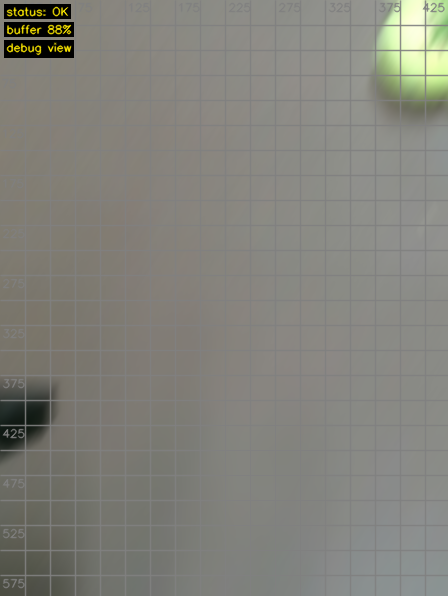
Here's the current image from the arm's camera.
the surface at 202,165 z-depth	0.604m
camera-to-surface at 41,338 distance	0.631m
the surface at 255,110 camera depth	0.595m
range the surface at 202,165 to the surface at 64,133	0.118m
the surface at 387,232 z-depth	0.569m
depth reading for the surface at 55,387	0.627m
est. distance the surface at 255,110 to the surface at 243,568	0.336m
